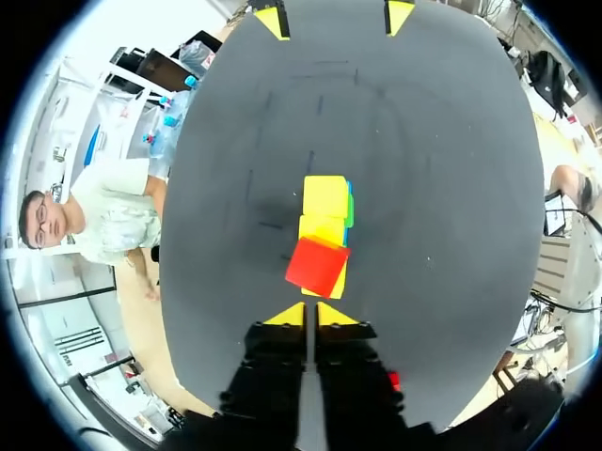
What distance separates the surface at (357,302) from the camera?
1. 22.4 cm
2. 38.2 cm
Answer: 1. 22.4 cm
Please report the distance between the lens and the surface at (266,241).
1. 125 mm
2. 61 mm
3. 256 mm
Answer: 3. 256 mm
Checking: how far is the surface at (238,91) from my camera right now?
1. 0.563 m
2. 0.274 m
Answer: 2. 0.274 m
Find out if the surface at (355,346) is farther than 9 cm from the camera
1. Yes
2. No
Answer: 2. No
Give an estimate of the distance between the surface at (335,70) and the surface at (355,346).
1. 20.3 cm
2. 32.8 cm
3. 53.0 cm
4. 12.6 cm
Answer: 2. 32.8 cm
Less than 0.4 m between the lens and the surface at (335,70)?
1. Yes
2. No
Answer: 1. Yes
